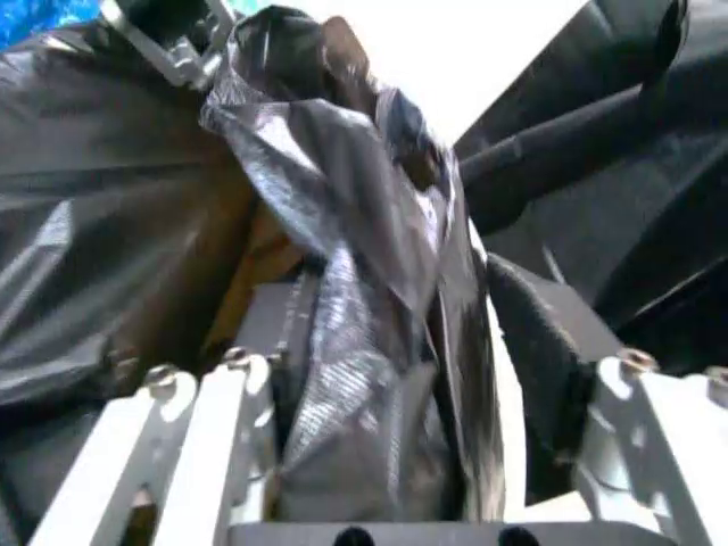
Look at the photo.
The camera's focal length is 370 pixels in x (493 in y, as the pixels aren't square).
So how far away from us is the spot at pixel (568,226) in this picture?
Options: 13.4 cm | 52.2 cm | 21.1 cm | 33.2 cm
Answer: 33.2 cm
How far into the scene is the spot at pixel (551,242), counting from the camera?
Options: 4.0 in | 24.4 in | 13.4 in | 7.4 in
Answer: 13.4 in
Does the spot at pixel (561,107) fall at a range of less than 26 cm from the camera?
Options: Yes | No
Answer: No
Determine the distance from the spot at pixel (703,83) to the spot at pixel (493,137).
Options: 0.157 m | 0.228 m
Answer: 0.157 m
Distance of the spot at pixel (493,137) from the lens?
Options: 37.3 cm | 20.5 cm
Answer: 37.3 cm
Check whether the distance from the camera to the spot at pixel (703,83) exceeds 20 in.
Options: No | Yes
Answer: No
